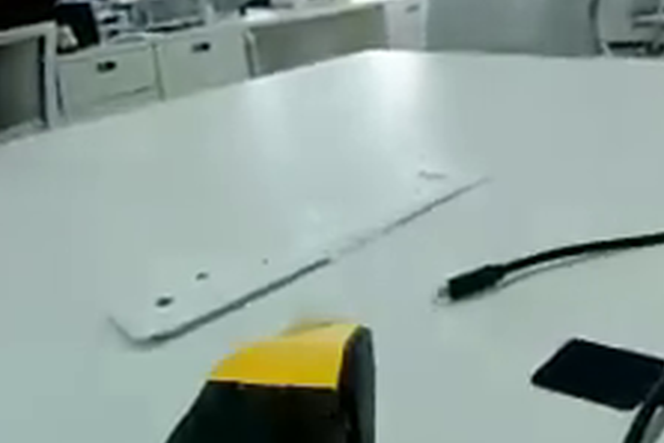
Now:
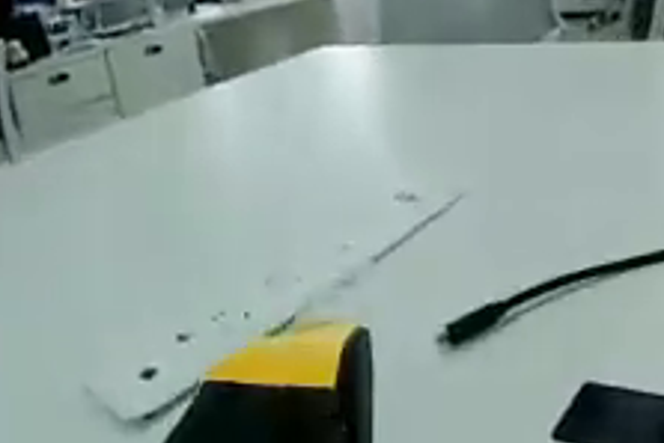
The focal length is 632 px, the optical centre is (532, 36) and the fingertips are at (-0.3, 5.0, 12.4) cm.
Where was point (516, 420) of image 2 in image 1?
[501, 367]
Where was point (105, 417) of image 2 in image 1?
[119, 338]
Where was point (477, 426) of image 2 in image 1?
[464, 369]
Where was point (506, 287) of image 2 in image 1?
[507, 255]
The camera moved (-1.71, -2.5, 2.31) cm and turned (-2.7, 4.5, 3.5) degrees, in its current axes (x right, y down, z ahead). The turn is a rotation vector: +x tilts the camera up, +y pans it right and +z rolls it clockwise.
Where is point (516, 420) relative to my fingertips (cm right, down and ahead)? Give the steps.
Same point in image 1: (501, 367)
Lens distortion: too large to triangulate
Depth ≈ 21.3 cm
Right of the camera ≈ -0.6 cm
Down from the camera ≈ 15.0 cm
From the fingertips = (right, down, depth) − fingertips = (-0.6, 15.0, 21.3) − (-0.3, 5.0, 12.4) = (-0.3, 10.0, 8.9) cm
Between the fingers? no
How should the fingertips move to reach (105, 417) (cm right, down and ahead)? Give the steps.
Same point in image 1: (119, 338)
Lens distortion: too large to triangulate
Depth ≈ 20.1 cm
Right of the camera ≈ -19.9 cm
Down from the camera ≈ 17.7 cm
From the fingertips = (right, down, depth) − fingertips = (-19.9, 17.7, 20.1) − (-0.3, 5.0, 12.4) = (-19.6, 12.7, 7.7) cm
Between the fingers? no
